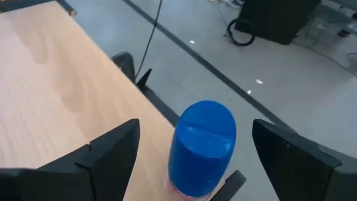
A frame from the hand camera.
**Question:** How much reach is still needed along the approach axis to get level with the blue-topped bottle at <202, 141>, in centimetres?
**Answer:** 0.6

